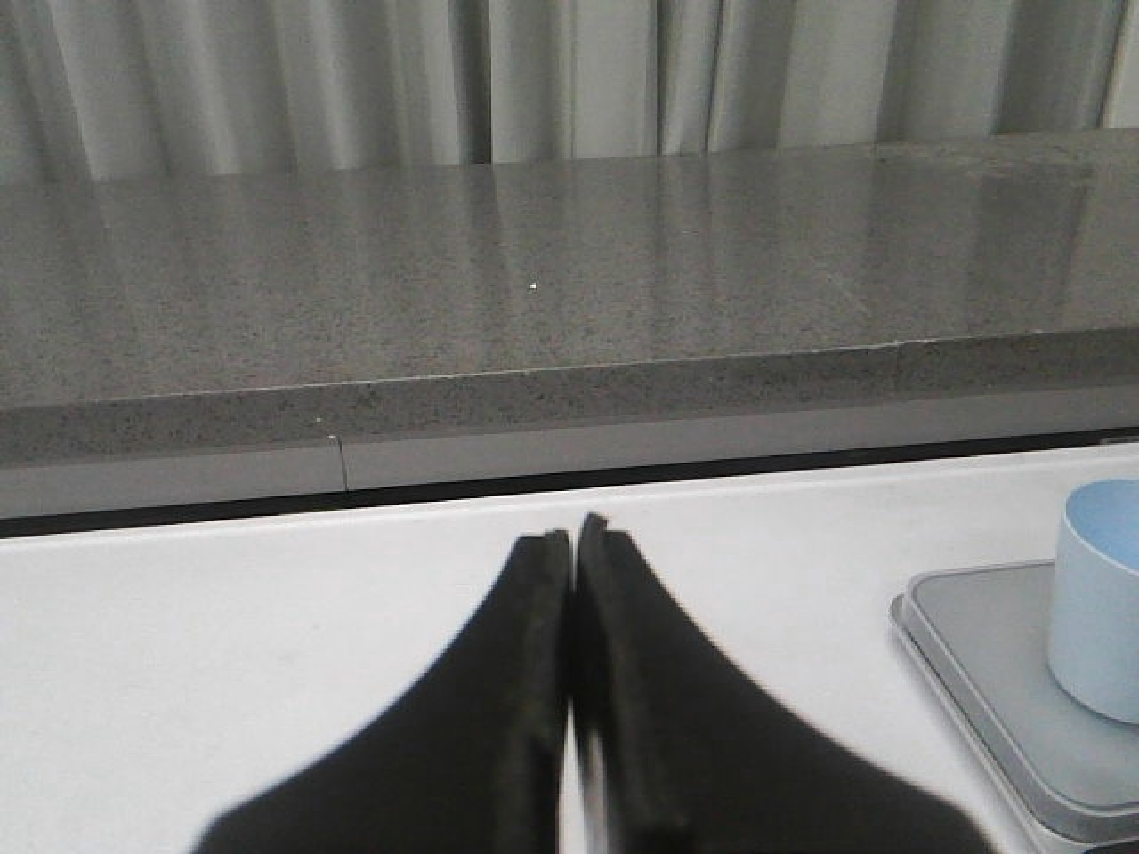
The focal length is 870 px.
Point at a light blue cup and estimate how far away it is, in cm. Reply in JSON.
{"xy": [1093, 639], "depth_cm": 35.4}
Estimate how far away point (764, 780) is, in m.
0.06
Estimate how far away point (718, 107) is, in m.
1.12
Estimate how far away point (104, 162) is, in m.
1.08
